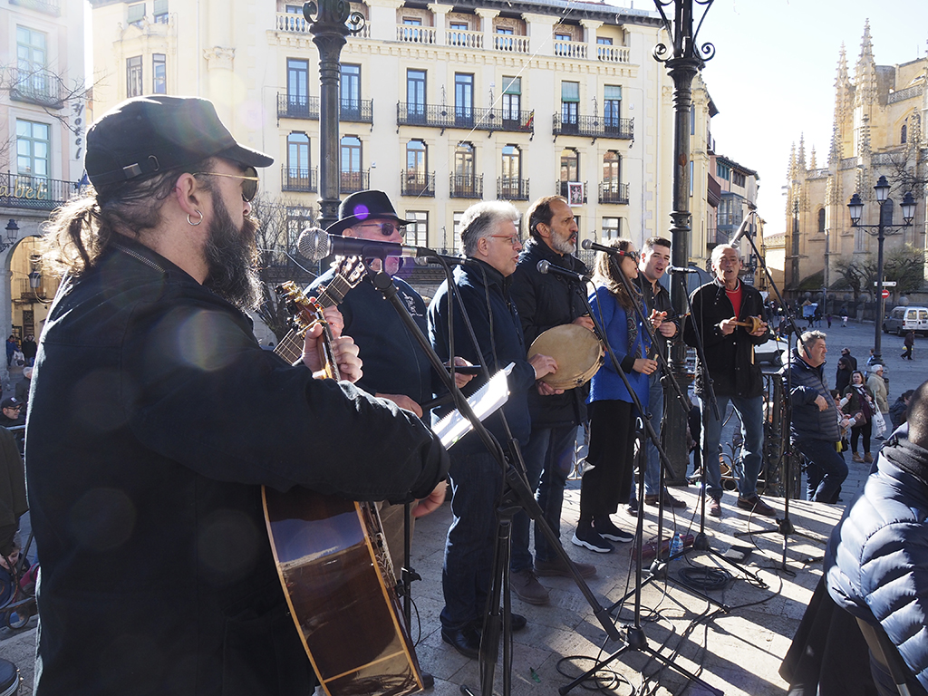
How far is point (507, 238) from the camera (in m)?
2.857
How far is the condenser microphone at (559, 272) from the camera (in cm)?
278.0
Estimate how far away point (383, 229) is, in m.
2.377
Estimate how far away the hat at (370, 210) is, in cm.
250.0
